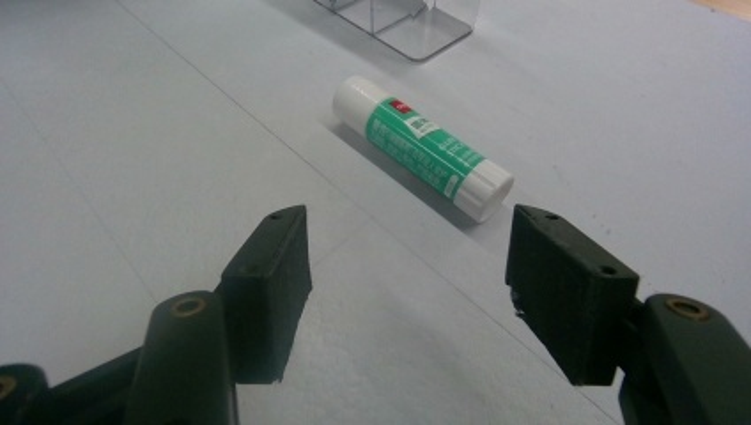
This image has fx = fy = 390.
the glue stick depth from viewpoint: 6 in
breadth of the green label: 1 in
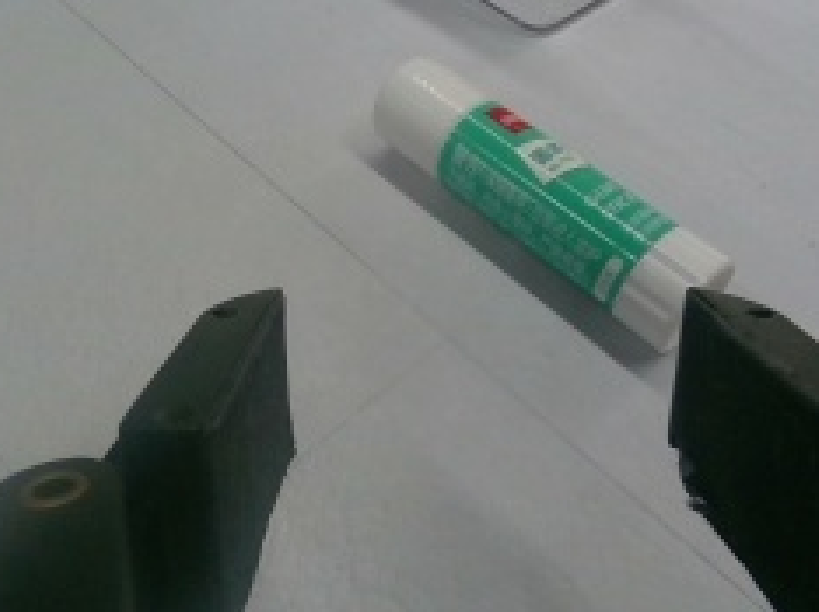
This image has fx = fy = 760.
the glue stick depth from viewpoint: 7 in
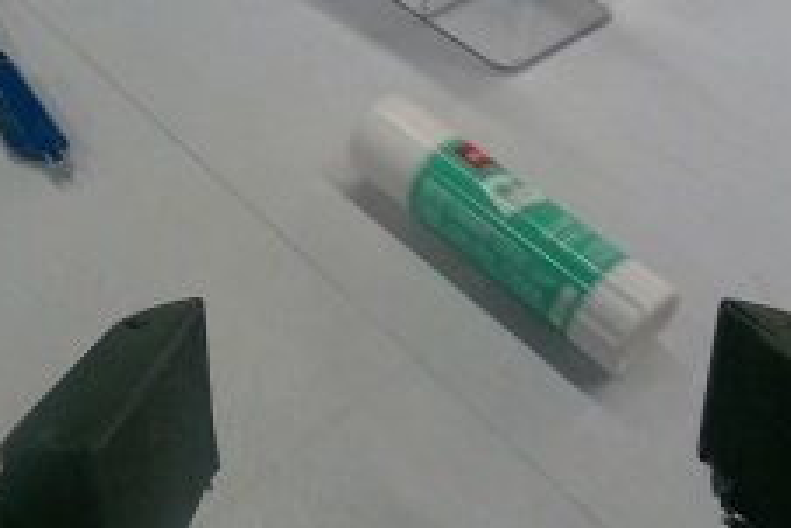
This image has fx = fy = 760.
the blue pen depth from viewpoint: 9 in
